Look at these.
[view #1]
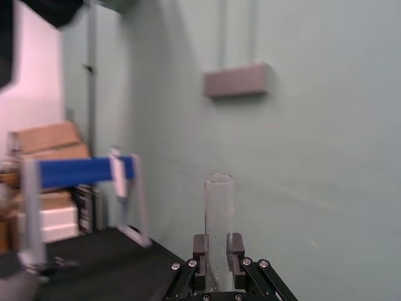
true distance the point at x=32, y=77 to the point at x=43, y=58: 0.22 metres
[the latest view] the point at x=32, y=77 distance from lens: 2.27 metres
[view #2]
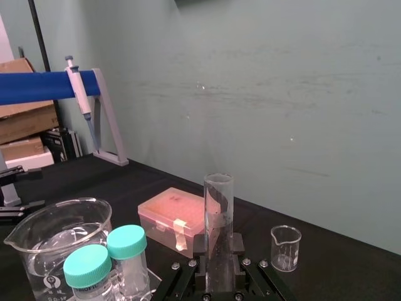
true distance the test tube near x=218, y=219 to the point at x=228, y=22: 0.72 metres
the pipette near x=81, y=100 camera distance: 0.62 metres
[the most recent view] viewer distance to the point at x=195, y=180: 1.03 metres
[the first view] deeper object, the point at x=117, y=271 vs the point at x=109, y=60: The point at x=109, y=60
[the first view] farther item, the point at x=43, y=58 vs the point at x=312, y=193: The point at x=43, y=58
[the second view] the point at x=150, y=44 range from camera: 0.97 metres
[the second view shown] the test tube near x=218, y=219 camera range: 0.15 metres
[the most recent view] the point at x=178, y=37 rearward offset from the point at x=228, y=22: 0.14 metres
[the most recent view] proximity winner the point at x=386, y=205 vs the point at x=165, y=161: The point at x=386, y=205
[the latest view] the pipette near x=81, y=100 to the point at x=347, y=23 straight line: 0.65 metres
